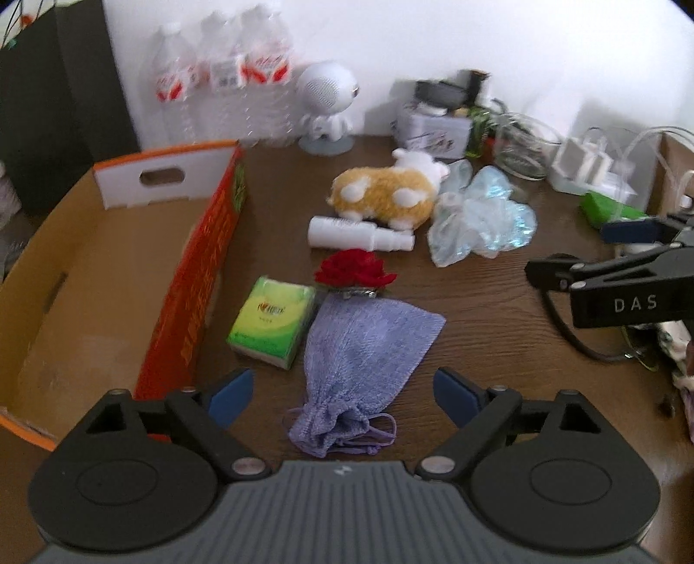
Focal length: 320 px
| the spot at pixel x=482, y=160 distance from lens (cm) | 45.4 |
| the spot at pixel x=562, y=164-the spot at pixel x=72, y=309 closer to camera | spot at pixel x=72, y=309 |
| camera range to the spot at pixel x=546, y=390 (cm) | 22.3 |
